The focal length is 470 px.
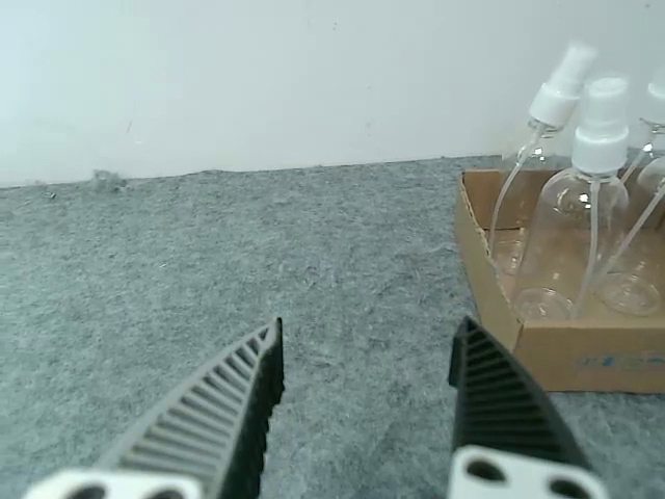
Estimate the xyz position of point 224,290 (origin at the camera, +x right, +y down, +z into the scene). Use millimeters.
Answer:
(-75, 28, 333)

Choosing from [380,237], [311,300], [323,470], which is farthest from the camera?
[380,237]

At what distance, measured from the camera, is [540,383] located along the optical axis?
24.8 cm

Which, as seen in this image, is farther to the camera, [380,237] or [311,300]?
[380,237]

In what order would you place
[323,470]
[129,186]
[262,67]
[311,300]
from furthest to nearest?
[129,186], [262,67], [311,300], [323,470]

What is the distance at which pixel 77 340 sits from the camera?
303 mm

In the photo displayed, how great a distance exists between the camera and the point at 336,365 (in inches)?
10.86

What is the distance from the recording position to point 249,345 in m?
0.11

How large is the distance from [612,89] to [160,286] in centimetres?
29.8

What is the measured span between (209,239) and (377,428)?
214mm

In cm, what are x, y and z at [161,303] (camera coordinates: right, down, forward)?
(-11.8, 3.6, 32.7)

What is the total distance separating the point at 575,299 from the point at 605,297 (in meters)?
0.02

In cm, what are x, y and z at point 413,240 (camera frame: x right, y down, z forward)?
(6.5, -0.9, 37.2)

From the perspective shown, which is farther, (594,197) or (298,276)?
(298,276)

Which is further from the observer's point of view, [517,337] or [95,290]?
[95,290]

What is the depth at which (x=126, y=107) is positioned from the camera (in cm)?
43.7

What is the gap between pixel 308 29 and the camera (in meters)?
0.41

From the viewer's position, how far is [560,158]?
291 mm

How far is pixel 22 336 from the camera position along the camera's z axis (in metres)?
0.31

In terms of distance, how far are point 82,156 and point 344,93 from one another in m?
0.26

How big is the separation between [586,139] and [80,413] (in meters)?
0.30

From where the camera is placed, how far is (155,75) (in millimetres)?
422

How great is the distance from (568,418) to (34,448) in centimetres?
27.6
